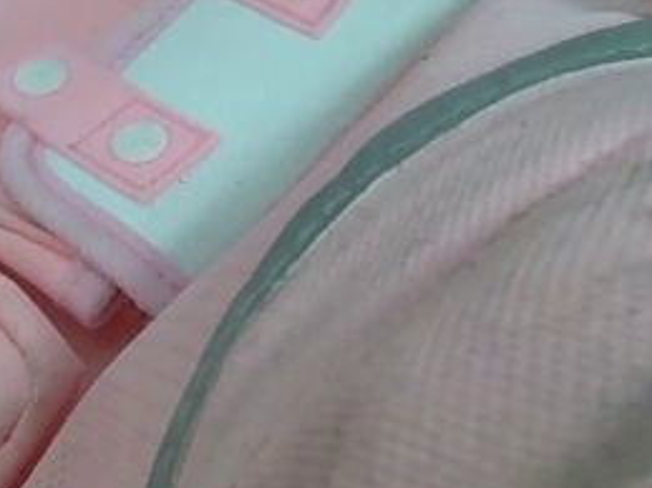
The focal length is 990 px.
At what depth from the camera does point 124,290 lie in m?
0.197

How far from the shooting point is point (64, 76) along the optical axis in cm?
22.3

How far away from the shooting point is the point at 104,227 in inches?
7.83

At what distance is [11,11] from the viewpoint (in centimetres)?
24.3

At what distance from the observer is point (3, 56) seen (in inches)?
9.21

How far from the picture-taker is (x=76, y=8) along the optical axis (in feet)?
0.793

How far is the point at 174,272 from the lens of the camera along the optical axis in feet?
0.630
